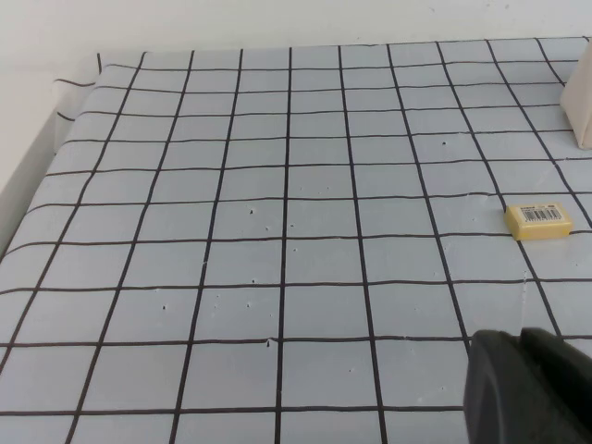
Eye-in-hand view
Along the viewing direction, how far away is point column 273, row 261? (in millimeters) Somewhere near 341 millimeters.
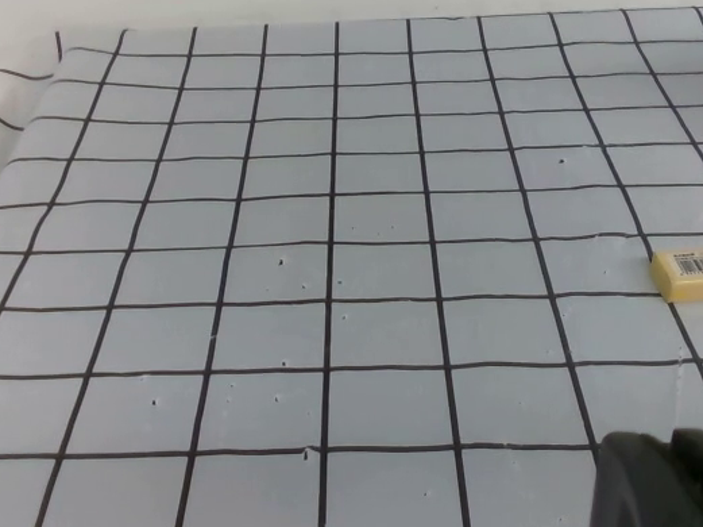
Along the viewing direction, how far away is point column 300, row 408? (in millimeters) Somewhere near 308 millimeters.
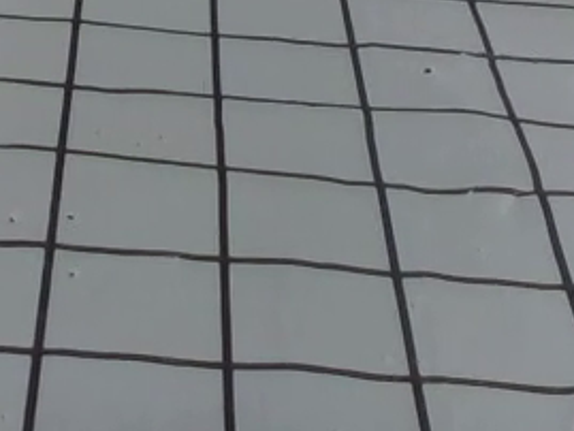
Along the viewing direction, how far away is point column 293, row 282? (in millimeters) Somewhere near 353 millimeters.
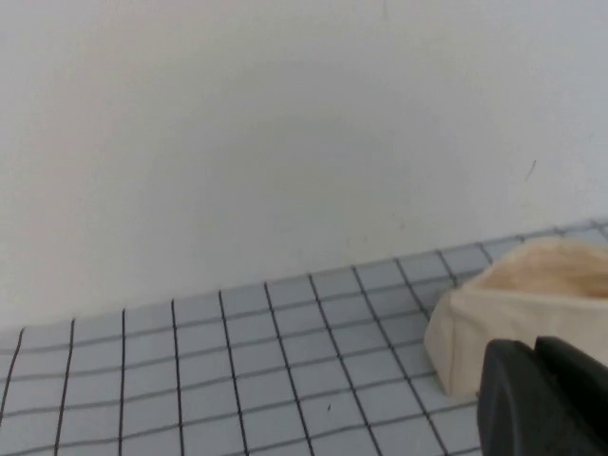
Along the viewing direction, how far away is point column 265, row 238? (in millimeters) Somewhere near 589 millimeters.
